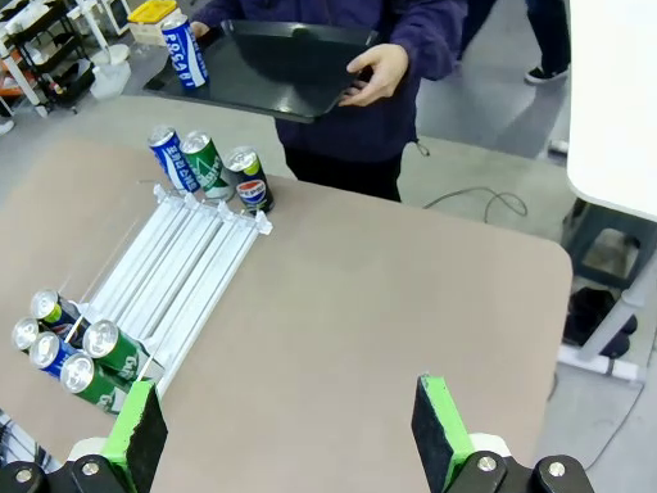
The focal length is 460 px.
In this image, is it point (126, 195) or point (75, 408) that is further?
point (126, 195)

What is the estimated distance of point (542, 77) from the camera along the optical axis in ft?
6.920

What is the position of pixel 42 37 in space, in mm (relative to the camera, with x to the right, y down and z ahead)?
(-2082, -1545, 2739)

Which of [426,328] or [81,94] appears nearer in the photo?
[426,328]

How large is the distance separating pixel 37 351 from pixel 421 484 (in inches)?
20.16

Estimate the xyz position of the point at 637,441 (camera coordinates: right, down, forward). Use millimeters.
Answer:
(1012, 627, 1188)

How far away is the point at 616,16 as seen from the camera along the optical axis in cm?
97.3

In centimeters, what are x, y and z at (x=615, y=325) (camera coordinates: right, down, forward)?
(80.2, 21.9, 112.1)

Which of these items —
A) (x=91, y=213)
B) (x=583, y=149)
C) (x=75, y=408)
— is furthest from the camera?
(x=91, y=213)

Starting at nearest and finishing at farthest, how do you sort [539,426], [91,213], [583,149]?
1. [539,426]
2. [583,149]
3. [91,213]

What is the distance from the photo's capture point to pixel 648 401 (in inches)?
49.14

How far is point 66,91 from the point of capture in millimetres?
2528

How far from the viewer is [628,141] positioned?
0.741m

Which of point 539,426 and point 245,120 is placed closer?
point 539,426

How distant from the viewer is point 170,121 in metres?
2.363

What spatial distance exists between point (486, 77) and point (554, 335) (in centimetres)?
199.9

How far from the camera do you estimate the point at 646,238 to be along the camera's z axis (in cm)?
120.7

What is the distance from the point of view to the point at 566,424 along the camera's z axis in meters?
1.285

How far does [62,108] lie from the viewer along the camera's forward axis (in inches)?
106.04

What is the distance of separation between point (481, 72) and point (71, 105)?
2504 millimetres

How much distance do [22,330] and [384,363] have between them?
51.3 centimetres

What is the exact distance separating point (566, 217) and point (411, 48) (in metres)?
1.319

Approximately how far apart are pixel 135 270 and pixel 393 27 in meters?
0.624
